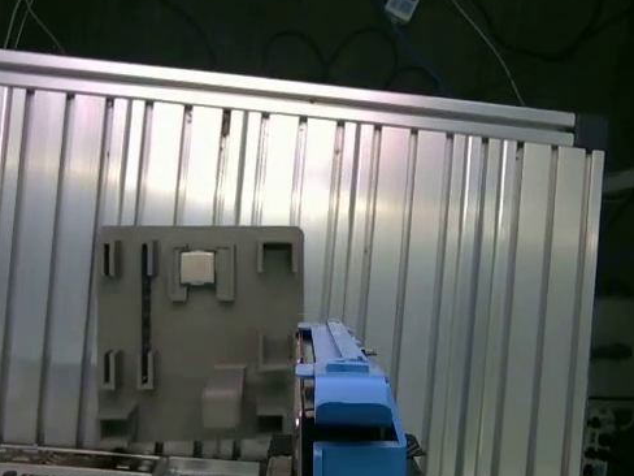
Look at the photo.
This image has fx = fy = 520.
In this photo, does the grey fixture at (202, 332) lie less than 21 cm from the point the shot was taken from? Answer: No.
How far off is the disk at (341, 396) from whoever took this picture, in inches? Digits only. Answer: 4.7
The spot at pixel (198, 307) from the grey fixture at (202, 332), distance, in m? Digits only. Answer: 0.025
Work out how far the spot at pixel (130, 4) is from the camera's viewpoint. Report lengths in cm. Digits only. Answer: 135.6
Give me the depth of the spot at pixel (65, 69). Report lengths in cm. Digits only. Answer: 52.4
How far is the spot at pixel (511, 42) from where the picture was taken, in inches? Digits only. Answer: 57.4
